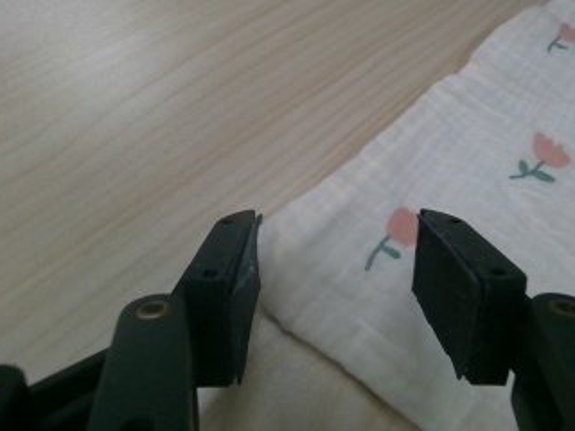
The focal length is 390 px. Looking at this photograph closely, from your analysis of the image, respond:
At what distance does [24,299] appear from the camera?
0.119 m

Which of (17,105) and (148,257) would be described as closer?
(148,257)

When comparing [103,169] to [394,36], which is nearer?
[103,169]

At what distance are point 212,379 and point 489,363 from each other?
52 mm

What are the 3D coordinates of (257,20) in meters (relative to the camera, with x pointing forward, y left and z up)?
(0.191, 0.014, 0.095)

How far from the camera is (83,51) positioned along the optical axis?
17.2 cm

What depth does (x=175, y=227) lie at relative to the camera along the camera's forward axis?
134 mm

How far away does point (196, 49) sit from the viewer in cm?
17.8

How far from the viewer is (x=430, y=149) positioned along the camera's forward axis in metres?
0.159

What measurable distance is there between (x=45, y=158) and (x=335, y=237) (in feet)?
0.355

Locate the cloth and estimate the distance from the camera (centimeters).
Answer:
[502, 135], 16.6 centimeters

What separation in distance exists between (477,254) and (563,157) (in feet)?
0.403

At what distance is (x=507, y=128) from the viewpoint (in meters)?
0.169

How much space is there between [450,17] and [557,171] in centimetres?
10.3

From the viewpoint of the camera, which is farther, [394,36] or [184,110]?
[394,36]

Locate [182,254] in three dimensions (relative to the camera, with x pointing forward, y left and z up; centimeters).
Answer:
(12.9, 3.4, -1.3)

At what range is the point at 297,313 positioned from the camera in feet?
0.376

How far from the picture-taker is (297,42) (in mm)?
185
